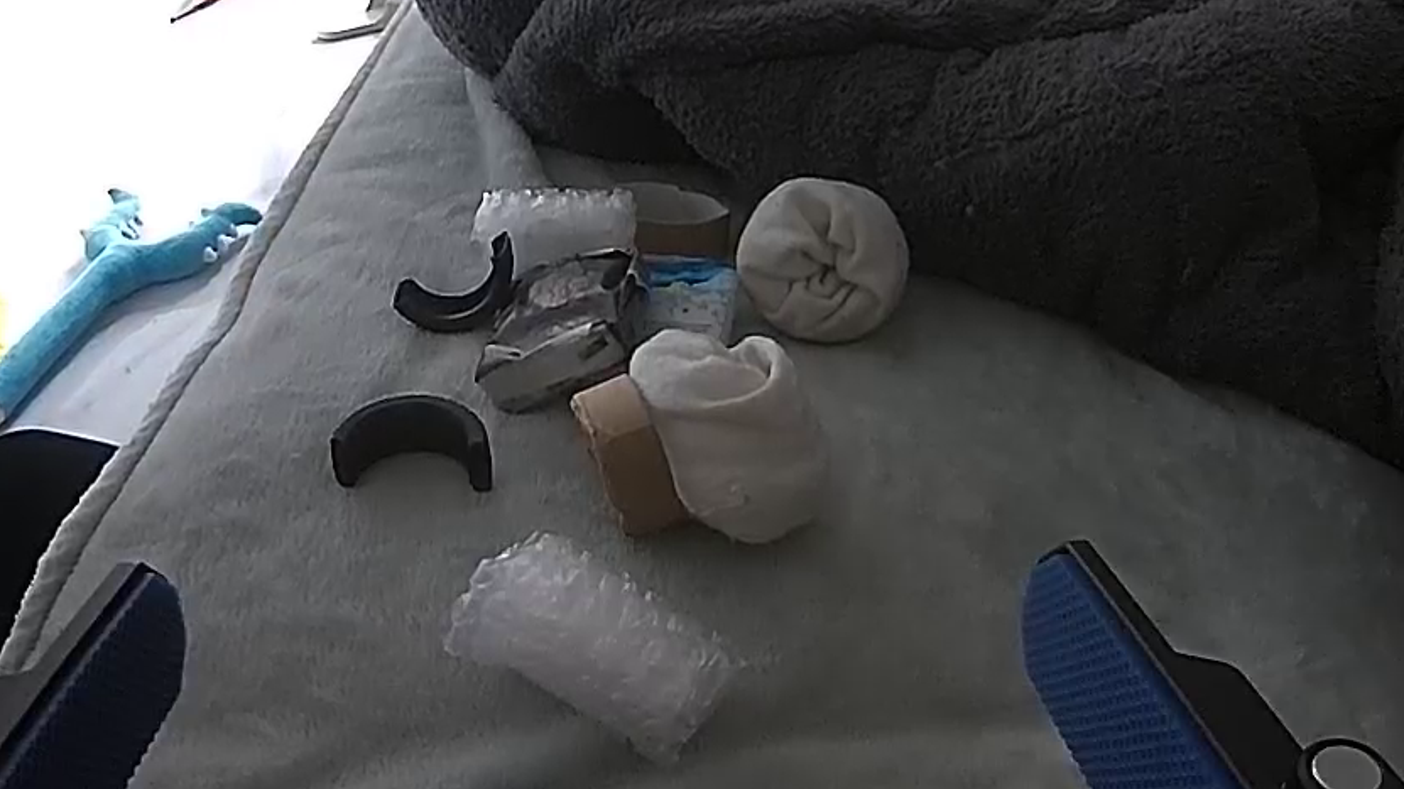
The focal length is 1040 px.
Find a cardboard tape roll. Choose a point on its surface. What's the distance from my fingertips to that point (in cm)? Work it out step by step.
Where the fingertips would meet: at (611, 545), depth: about 12.9 cm
Cardboard tape roll: at (631, 457), depth: about 28.1 cm
Forward = object depth - fingertip depth = 28.1 - 12.9 = 15.2 cm
Right of the fingertips: about 0.7 cm
Down from the fingertips: about 1.7 cm
Total distance = sqrt(forward^2 + right^2 + down^2) = sqrt(15.2^2 + 0.7^2 + 1.7^2) = 15.3 cm
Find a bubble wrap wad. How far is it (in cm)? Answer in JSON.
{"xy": [588, 642], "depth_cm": 23.9}
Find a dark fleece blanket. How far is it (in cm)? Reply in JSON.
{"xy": [1112, 136], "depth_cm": 36.5}
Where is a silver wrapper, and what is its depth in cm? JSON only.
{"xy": [563, 330], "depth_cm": 34.9}
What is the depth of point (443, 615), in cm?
27.8
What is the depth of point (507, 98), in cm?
53.5
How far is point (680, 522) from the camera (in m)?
0.293
